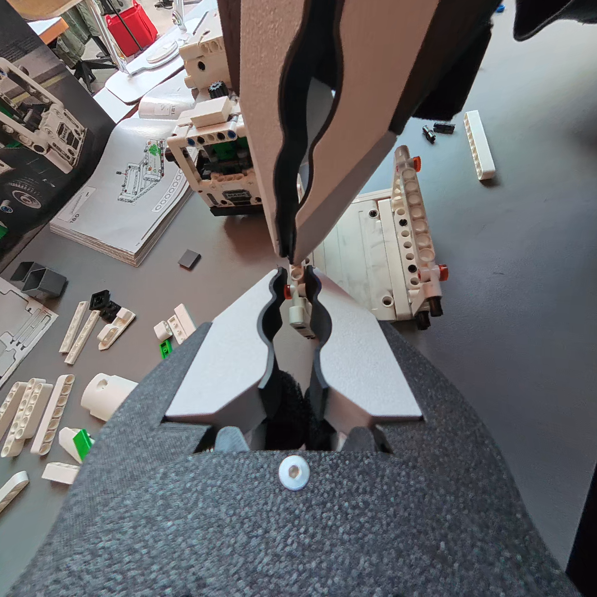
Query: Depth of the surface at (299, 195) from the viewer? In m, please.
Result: Somewhere near 0.153m.
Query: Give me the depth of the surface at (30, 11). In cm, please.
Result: Around 28.7cm.
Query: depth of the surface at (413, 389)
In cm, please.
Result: Somewhere near 7.1cm.
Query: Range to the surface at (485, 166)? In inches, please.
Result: The depth is 6.9in.
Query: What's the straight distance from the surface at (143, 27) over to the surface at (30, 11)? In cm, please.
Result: Roughly 382.6cm.
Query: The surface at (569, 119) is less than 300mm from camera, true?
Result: Yep.
